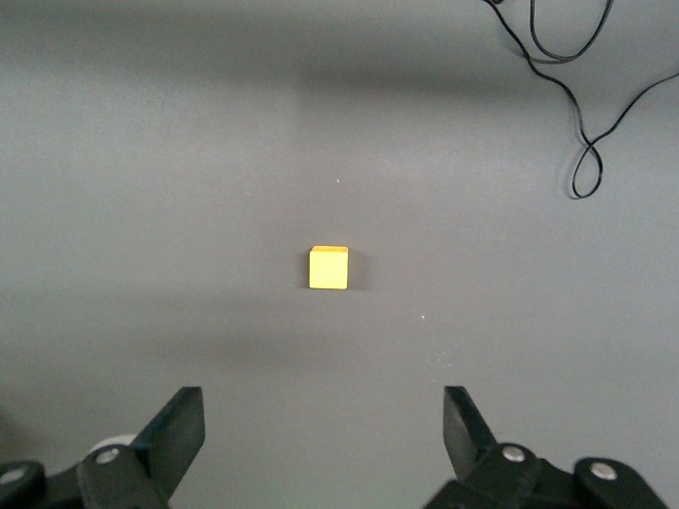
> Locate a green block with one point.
This photo doesn't show any green block.
